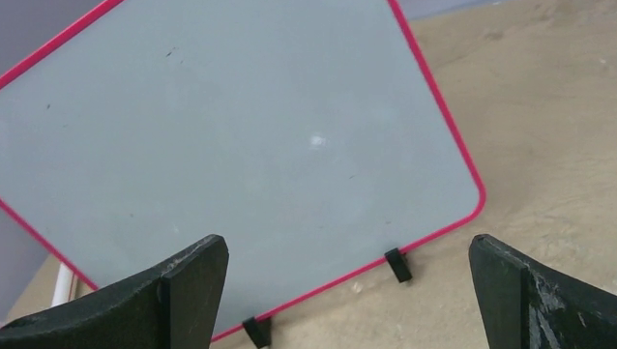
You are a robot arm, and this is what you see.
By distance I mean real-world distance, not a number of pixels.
> distance from the spot at pixel (279, 38) to the spot at pixel (430, 149)?
13.8 cm
> How much distance separates the camera from the spot at pixel (279, 38)?
29.4 cm
> Distance of the spot at pixel (430, 149) from camera < 40 cm?
Yes
> camera to the spot at pixel (13, 298) distance pls
73.6 cm
> Where along the depth axis is the spot at pixel (434, 21), counting from the camera?
58.1 cm
> What's the depth to the spot at pixel (602, 165)?
32.9 cm
> Tell me the distance from the viewpoint to the spot at pixel (442, 127).
31.1 cm
